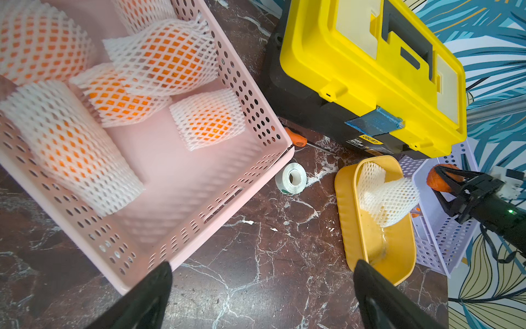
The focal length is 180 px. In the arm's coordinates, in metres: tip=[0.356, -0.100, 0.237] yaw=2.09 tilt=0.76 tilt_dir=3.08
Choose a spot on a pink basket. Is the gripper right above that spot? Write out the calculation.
Pink basket: pixel (199, 221)
Spot straight below the gripper: (208, 227)
Offset right in the image ~ -0.005 m
Offset up in the image ~ 0.002 m
Image right, in the arm's axes = (cos(yaw), sin(yaw)) = (cos(2.09), sin(2.09)) = (-0.496, 0.868)
Image up, in the arm's axes = (-sin(yaw), cos(yaw)) = (-0.868, -0.496)
Move = offset right * image right + offset up * image up = -0.005 * (-0.496, 0.868) + 0.002 * (-0.868, -0.496) = (0.001, -0.005) m
Target = tip + move = (0.356, -0.100) + (0.001, -0.005) = (0.357, -0.105) m
Distance to move = sqrt(0.001**2 + (-0.005)**2) = 0.005 m
Lined up (within 0.02 m)? 0.005 < 0.02, so yes
